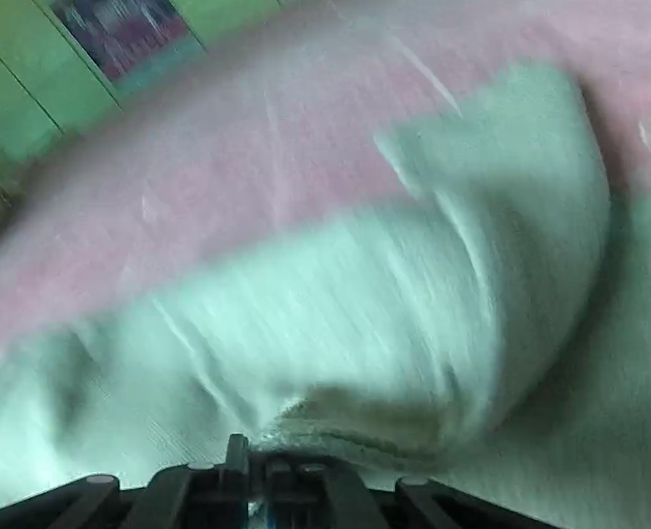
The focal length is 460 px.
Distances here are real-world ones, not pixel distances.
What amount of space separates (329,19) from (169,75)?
564 mm

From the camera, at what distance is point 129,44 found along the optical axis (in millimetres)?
1621

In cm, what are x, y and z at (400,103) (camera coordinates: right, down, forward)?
(7.1, -14.9, 41.8)

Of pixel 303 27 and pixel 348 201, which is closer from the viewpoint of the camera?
pixel 348 201

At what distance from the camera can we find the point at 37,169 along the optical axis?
46.51 inches

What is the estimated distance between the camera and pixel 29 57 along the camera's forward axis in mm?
1542

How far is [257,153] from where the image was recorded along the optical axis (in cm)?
47.6

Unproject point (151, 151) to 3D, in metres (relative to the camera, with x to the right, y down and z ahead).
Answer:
(-0.260, -0.181, 0.682)

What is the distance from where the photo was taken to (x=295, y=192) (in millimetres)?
382

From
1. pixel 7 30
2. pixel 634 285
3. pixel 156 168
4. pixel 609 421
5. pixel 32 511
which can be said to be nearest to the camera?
pixel 32 511

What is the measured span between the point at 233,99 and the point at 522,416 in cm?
63.3

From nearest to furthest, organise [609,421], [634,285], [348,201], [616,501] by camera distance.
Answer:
[616,501] < [609,421] < [634,285] < [348,201]

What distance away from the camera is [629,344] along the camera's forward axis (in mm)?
170

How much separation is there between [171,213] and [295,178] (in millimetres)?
155

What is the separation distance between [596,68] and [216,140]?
17.12 inches

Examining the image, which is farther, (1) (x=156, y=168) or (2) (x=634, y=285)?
(1) (x=156, y=168)

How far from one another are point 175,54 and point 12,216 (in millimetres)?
1056

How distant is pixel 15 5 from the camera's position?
1390 millimetres

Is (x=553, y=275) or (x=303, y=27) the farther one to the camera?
(x=303, y=27)

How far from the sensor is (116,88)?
5.640 feet

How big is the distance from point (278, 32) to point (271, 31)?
58 millimetres

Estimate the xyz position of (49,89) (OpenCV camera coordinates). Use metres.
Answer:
(-1.110, -0.788, 1.650)

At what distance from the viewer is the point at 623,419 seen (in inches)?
5.86
